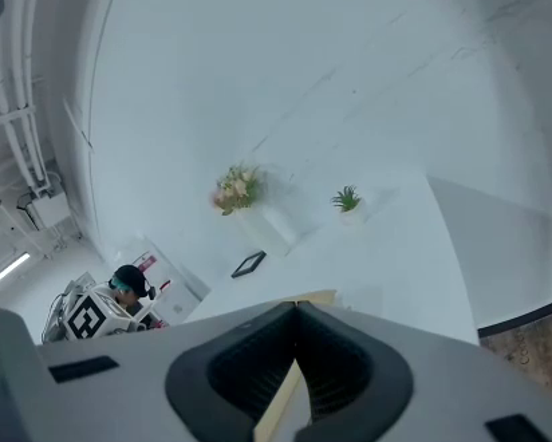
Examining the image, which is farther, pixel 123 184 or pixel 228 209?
pixel 123 184

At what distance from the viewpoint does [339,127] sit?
432 mm

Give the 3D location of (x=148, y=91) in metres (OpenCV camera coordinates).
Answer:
(-0.539, -0.511, 0.671)

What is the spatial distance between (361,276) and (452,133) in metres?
0.362

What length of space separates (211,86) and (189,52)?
0.148m

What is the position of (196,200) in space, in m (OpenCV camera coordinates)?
(-0.347, -0.086, 0.859)

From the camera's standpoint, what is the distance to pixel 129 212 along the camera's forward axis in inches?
55.29

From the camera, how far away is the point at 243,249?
88.2 centimetres

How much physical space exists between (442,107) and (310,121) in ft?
1.004

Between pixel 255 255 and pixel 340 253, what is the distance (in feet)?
1.568

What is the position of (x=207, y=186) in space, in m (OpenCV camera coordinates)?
(-0.273, -0.131, 0.777)

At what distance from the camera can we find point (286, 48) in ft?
1.258

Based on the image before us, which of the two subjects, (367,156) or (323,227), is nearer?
(367,156)

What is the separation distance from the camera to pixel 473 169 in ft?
1.058

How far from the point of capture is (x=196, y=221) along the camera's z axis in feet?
3.109

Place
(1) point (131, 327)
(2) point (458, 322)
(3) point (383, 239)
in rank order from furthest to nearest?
(3) point (383, 239) > (1) point (131, 327) > (2) point (458, 322)

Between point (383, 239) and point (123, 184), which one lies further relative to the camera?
point (123, 184)

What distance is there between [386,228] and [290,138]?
331mm

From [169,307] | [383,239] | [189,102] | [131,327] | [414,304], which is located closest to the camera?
[414,304]

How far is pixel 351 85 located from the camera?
1.200ft

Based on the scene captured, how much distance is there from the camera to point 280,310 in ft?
0.347

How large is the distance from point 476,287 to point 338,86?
649 mm

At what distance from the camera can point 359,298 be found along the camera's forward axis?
27.2 centimetres
